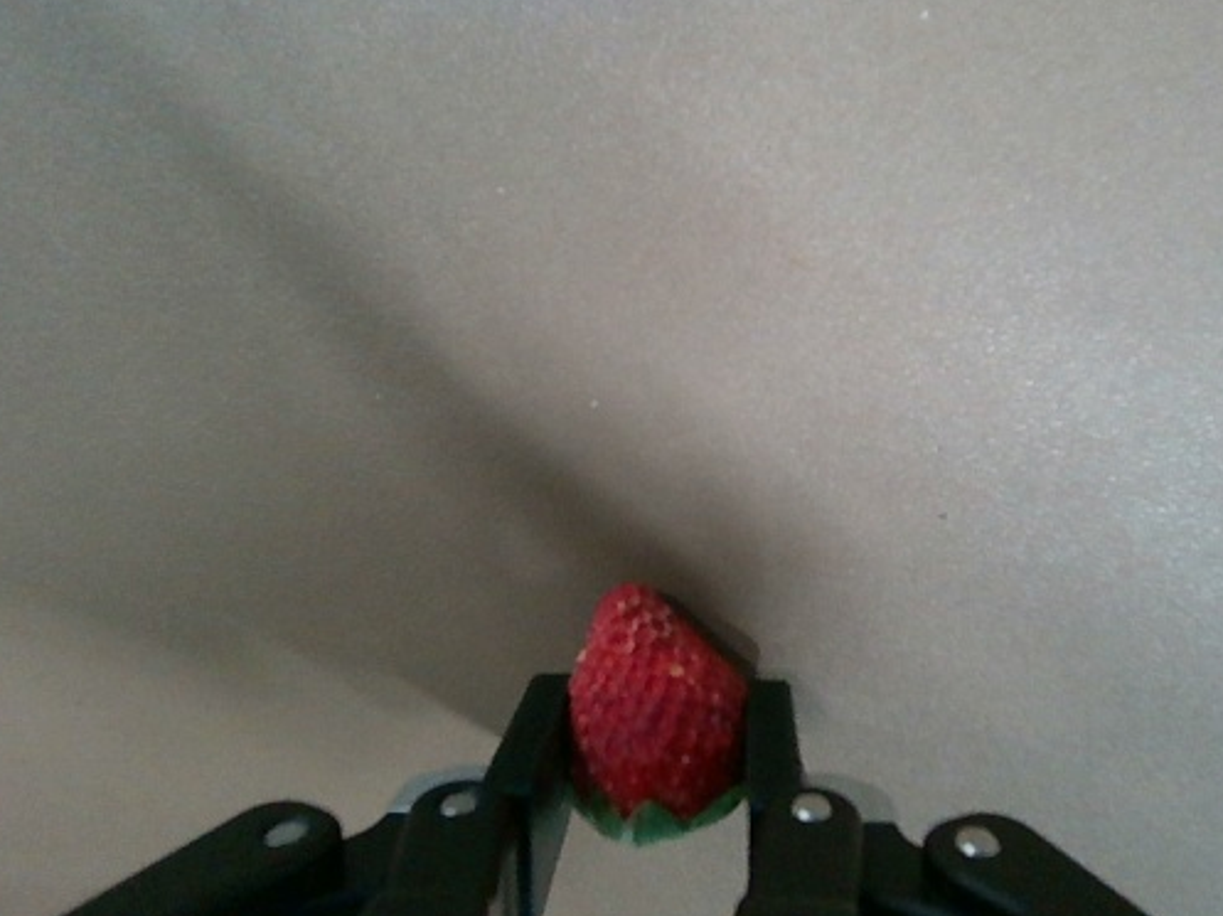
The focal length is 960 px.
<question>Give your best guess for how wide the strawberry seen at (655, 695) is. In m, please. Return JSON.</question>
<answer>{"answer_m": 0.028}</answer>
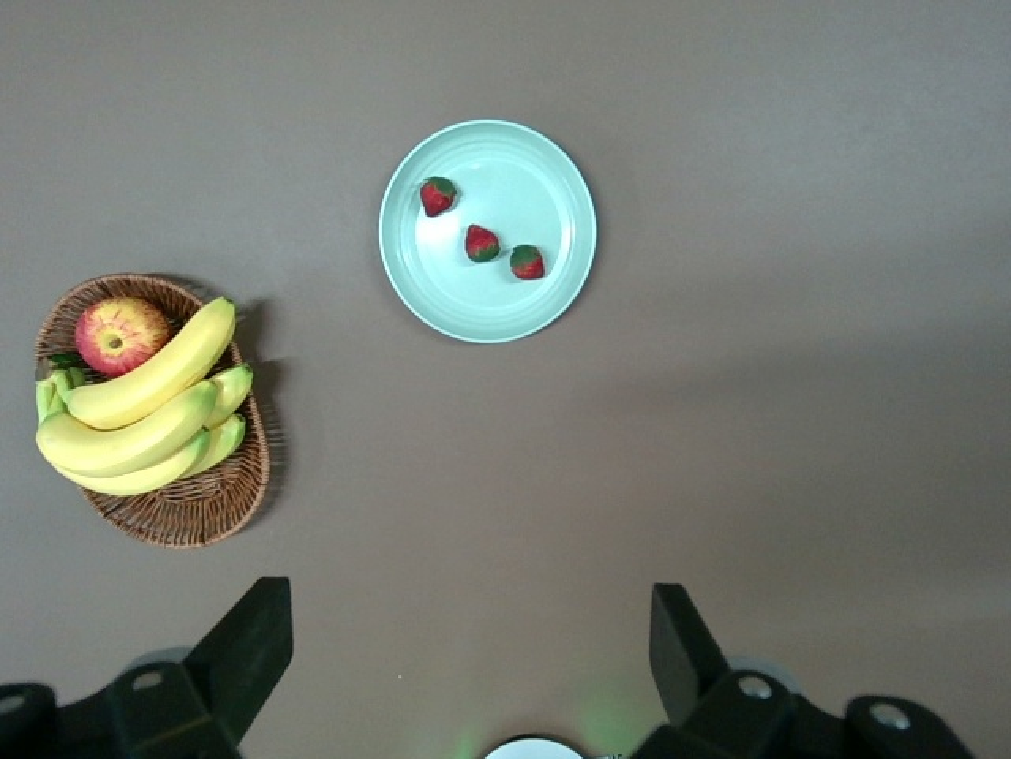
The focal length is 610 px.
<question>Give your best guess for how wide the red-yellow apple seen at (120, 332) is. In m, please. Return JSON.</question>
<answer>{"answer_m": 0.075}</answer>
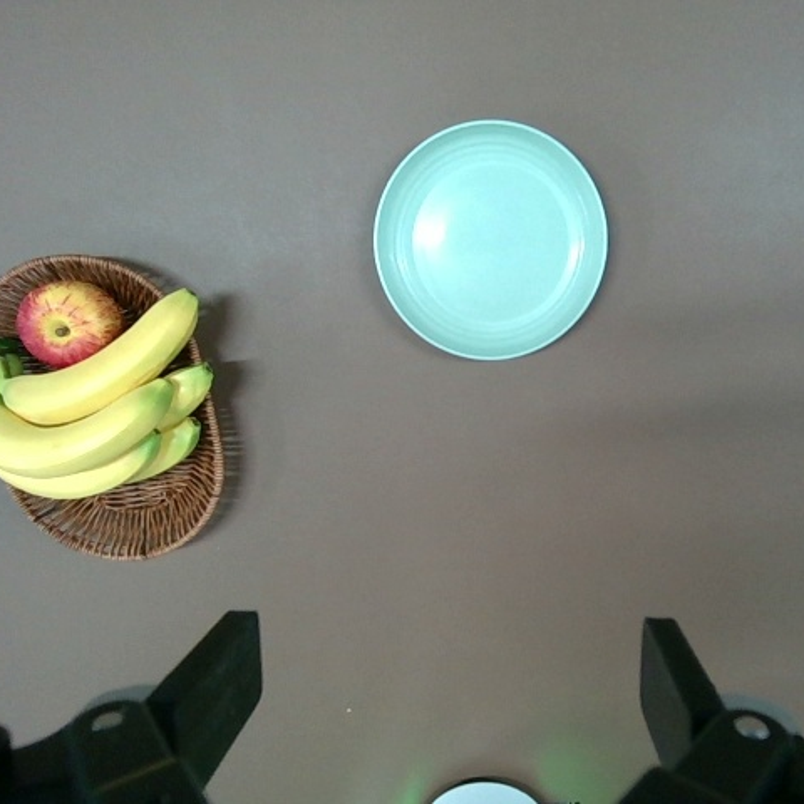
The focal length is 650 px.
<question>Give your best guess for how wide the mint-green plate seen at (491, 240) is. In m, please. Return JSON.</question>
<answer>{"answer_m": 0.202}</answer>
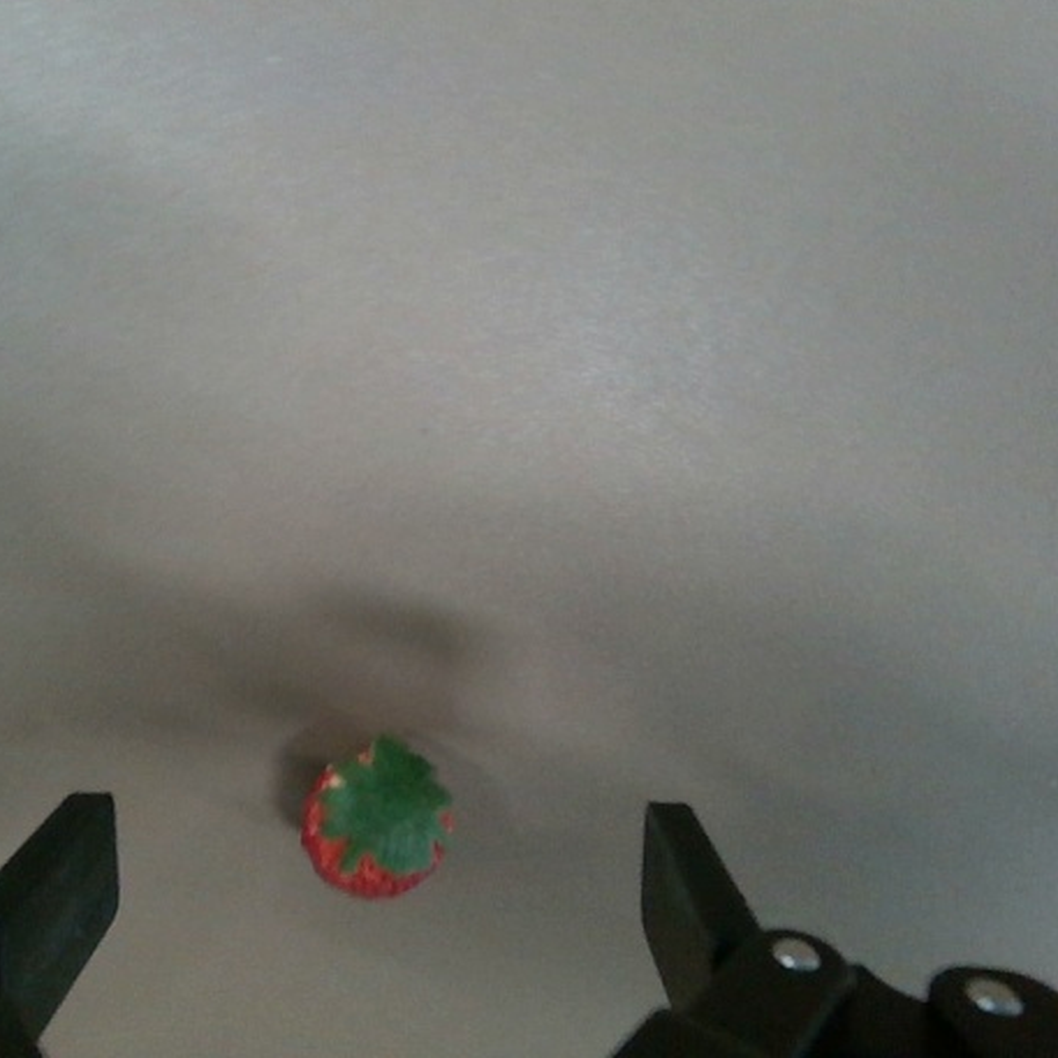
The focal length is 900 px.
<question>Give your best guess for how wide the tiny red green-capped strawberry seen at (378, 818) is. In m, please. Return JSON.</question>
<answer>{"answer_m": 0.030}</answer>
